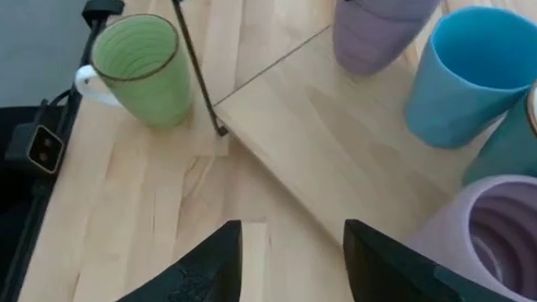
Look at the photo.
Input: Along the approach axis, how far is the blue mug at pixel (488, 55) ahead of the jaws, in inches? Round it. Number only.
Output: 9
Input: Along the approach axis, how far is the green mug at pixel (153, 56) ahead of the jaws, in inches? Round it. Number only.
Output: 12
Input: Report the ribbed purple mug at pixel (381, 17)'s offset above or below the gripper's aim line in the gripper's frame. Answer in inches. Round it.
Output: up 3
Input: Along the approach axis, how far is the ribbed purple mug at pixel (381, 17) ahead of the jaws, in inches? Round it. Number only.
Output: 9
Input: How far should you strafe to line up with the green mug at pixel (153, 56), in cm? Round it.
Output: left 13
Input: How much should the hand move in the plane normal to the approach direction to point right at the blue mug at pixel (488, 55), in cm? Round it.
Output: right 19; up 4
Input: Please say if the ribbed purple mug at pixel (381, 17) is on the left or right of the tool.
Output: right
